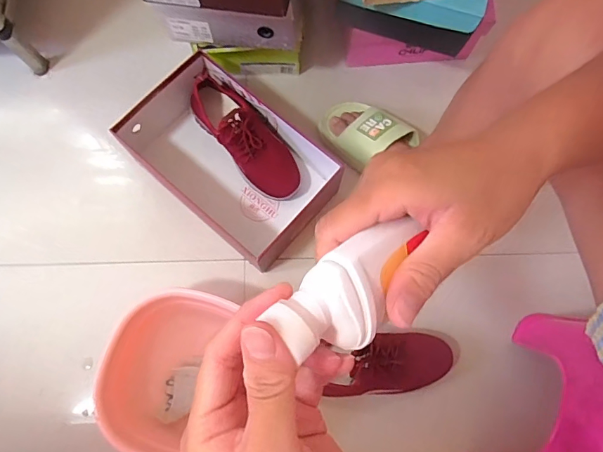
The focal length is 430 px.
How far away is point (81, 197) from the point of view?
2.591ft

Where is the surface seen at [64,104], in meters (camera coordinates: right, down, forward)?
(-0.470, -0.240, 0.856)

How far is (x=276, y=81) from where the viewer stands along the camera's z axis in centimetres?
85.2

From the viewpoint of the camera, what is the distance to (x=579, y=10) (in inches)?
12.11

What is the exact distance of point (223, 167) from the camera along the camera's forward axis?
0.81 metres

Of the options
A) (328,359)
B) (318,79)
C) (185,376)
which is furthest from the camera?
(318,79)

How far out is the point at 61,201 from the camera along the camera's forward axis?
78.5 cm

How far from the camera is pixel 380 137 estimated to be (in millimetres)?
722

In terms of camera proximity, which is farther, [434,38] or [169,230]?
[169,230]

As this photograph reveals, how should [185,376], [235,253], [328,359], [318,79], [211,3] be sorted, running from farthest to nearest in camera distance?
[318,79] > [235,253] > [185,376] > [211,3] > [328,359]

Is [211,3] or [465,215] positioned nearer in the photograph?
[465,215]

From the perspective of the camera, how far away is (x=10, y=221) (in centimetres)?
76.6

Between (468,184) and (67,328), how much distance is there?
2.437 feet

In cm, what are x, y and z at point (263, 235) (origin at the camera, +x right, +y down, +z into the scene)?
(-6.7, 1.7, 75.9)

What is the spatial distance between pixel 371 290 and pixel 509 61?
10.52 inches

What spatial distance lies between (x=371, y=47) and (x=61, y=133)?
2.016ft

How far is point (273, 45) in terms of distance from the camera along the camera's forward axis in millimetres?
699

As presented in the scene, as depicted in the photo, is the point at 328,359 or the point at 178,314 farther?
the point at 178,314

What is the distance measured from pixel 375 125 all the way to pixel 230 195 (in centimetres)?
28.3

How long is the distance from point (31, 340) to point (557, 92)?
81.3cm

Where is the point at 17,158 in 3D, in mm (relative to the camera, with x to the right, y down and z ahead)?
(-521, -123, 794)

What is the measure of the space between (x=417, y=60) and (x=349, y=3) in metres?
0.24

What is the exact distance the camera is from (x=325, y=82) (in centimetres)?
85.8
